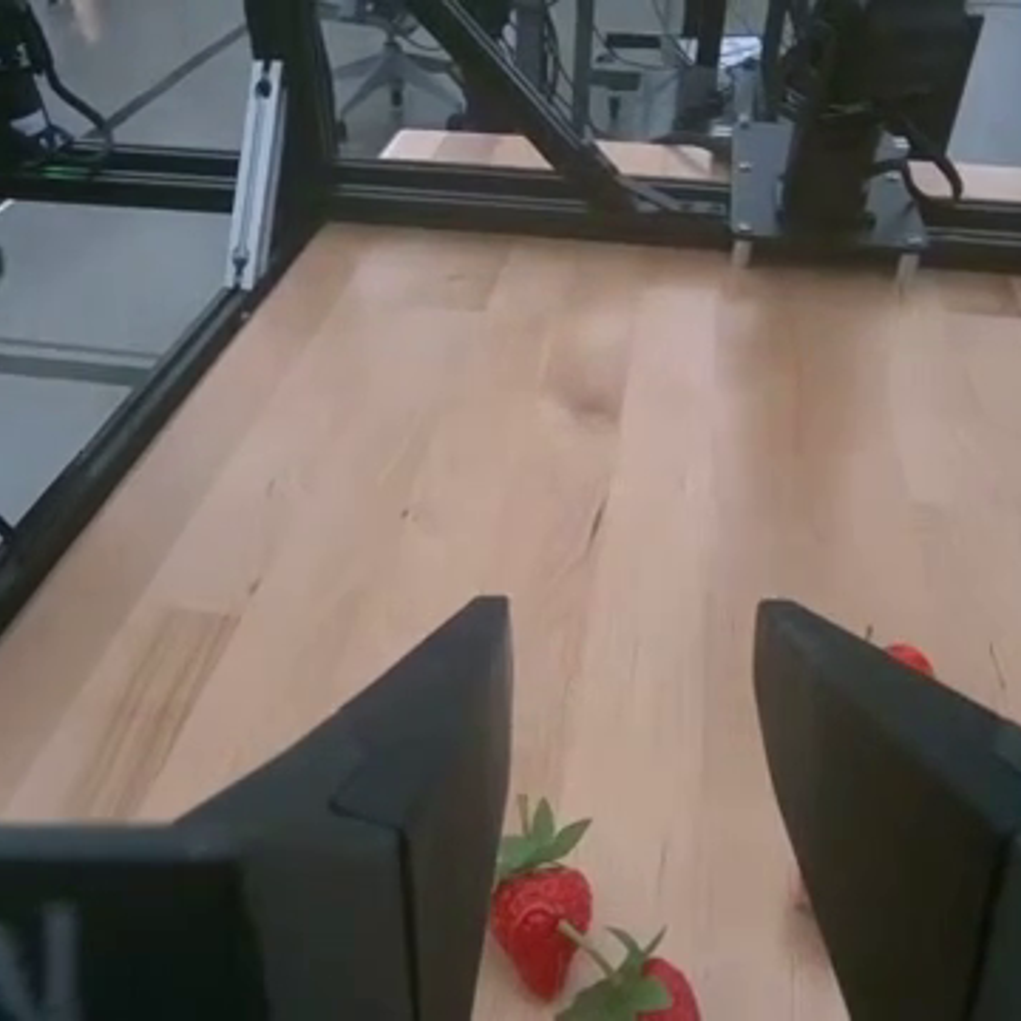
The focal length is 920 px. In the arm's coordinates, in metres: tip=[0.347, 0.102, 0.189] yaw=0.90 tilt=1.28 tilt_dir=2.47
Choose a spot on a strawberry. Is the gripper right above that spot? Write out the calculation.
Strawberry: pixel (540, 894)
Where the gripper would land: below the picture
Error right in the picture ≈ -0.008 m
Error up in the picture ≈ 0.068 m
Picture right, in the arm's axes = (cos(yaw), sin(yaw)) = (cos(0.90), sin(0.90)) = (0.622, 0.783)
Picture up, in the arm's axes = (-sin(yaw), cos(yaw)) = (-0.783, 0.622)
Move = error right · picture right + error up · picture up = -0.008 · (0.622, 0.783) + 0.068 · (-0.783, 0.622) = (-0.058, 0.036) m
Target = tip + move = (0.347, 0.102) + (-0.058, 0.036) = (0.289, 0.138) m
Length of the move = √((-0.058)² + 0.036²) = 0.068 m
Lined up (within 0.02 m)? 0.068 ≥ 0.02, so no
